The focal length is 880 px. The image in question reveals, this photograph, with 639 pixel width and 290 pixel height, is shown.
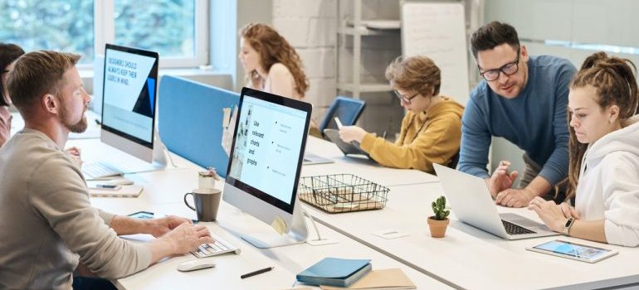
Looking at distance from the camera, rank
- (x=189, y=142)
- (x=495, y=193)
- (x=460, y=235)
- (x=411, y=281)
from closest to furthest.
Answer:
(x=411, y=281) → (x=460, y=235) → (x=495, y=193) → (x=189, y=142)

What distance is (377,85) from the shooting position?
527 centimetres

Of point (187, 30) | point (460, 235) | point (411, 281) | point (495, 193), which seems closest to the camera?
point (411, 281)

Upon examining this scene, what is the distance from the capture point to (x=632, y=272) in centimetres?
210

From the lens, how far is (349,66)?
5406 mm

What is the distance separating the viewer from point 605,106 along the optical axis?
2.46 m

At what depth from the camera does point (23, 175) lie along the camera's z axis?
203cm

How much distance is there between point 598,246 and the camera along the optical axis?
7.58 ft

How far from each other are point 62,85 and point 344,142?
164 cm

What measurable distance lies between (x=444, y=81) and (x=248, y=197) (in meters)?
3.05

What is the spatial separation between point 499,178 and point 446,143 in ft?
1.99

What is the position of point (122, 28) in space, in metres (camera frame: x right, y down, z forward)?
(-1.19, -0.70, 5.31)

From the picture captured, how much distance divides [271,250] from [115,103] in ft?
4.56

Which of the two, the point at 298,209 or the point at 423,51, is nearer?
the point at 298,209

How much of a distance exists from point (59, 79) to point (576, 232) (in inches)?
55.6

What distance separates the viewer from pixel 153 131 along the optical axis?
3176 mm

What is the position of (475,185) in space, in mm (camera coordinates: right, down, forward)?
(417, 107, 2346)

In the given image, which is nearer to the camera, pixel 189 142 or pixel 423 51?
pixel 189 142

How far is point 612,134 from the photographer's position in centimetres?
239

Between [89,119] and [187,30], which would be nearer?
[89,119]

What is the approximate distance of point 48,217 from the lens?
6.53 ft

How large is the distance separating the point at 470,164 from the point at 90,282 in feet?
4.76

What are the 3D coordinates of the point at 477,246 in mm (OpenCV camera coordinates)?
(417, 268, 2316)
